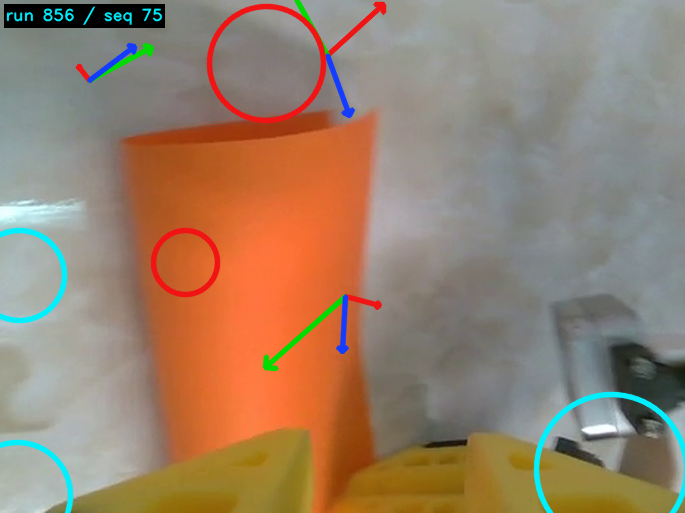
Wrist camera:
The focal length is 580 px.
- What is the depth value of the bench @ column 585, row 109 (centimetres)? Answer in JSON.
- {"estimate_cm": 28.4}
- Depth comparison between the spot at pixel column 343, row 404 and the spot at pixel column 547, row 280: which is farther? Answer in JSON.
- {"estimate": "spot at pixel column 547, row 280"}
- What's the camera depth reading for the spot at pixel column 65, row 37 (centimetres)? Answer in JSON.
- {"estimate_cm": 14.7}
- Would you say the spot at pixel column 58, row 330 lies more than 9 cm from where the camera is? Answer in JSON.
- {"estimate": true}
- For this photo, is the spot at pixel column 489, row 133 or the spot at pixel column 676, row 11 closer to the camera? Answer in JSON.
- {"estimate": "spot at pixel column 489, row 133"}
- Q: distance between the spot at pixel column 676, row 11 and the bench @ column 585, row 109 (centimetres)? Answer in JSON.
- {"estimate_cm": 11.3}
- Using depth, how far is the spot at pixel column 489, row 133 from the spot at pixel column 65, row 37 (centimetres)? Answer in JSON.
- {"estimate_cm": 16.4}
